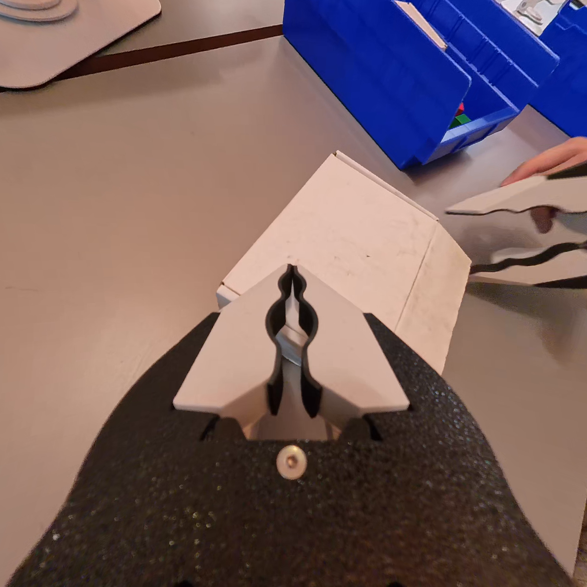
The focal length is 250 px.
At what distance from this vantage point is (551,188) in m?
0.186

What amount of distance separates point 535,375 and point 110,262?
15.35 inches

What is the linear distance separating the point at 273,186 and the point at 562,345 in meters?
0.352

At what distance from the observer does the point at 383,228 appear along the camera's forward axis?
18.5 cm

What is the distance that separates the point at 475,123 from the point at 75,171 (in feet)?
1.351

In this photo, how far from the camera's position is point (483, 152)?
37.5 centimetres

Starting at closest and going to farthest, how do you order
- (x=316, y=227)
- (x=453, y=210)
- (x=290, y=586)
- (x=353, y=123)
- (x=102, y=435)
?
1. (x=290, y=586)
2. (x=102, y=435)
3. (x=316, y=227)
4. (x=453, y=210)
5. (x=353, y=123)

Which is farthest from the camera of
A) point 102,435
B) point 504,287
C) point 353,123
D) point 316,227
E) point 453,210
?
point 353,123

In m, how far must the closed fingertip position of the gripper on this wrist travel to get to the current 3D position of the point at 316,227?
0.040

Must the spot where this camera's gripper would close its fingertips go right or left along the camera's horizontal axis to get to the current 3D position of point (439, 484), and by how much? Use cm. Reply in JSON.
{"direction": "right", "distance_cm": 2.8}

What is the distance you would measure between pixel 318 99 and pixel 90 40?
0.799ft

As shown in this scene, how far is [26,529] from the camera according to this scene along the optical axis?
0.402 feet

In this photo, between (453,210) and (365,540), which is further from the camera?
(453,210)

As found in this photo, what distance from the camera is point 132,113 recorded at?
0.231m

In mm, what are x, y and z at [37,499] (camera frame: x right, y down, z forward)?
(-132, 106, 127)

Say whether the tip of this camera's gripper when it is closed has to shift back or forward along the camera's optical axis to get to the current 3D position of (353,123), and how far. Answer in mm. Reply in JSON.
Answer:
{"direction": "forward", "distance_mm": 163}

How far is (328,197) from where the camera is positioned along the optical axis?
0.184 m

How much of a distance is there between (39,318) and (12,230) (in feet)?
0.225

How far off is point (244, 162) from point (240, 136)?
3.6 centimetres

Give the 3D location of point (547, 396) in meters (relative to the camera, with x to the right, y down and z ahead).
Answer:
(0.244, 0.099, 0.237)

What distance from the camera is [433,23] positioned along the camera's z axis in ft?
1.170

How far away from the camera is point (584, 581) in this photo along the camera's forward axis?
19.3cm

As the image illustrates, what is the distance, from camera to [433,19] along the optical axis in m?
0.354

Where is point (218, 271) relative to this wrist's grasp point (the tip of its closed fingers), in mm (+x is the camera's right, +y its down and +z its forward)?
(-60, -4, 45)

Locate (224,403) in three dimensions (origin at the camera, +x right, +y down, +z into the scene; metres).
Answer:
(-0.018, 0.029, 0.065)

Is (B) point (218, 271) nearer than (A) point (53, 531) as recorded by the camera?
No

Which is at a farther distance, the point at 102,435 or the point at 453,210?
the point at 453,210
